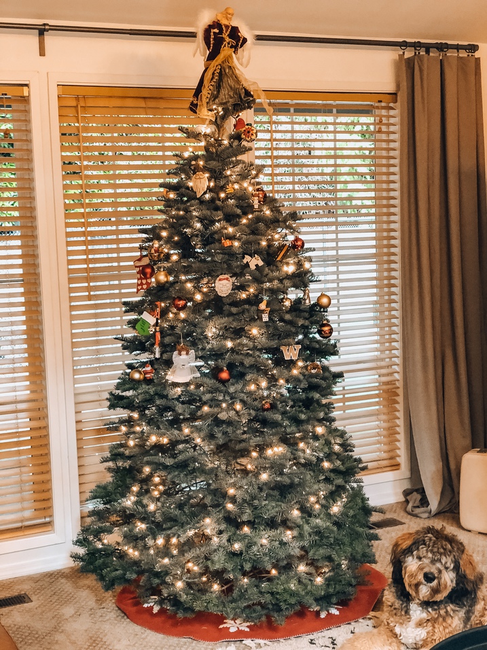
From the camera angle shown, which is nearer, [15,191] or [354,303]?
[15,191]

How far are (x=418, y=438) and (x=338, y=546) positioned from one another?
126 centimetres

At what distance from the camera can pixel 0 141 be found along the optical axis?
3.09m

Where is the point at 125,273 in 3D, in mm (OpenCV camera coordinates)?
(-604, -262, 3314)

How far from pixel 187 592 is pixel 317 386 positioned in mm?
962

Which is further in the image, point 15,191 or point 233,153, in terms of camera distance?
point 15,191

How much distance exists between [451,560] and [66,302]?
6.80 ft

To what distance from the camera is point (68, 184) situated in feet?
10.5

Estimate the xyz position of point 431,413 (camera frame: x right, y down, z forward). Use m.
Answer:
(1.05, 0.50, 3.63)

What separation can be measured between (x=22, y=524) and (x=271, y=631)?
141 centimetres

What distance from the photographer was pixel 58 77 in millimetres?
3094

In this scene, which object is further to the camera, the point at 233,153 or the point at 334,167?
the point at 334,167

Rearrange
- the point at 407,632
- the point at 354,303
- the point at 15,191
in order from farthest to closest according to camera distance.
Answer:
the point at 354,303 → the point at 15,191 → the point at 407,632

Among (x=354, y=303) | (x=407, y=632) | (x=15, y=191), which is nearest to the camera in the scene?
(x=407, y=632)

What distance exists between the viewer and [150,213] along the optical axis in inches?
131

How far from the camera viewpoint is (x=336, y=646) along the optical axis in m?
2.42

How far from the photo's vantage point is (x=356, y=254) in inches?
147

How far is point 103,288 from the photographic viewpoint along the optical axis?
3273mm

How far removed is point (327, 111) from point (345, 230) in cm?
67

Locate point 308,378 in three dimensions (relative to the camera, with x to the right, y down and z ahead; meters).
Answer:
(0.26, 0.22, 2.65)

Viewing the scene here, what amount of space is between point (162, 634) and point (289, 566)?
1.83 ft

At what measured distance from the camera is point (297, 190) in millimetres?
3566

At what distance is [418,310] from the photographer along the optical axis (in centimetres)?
360
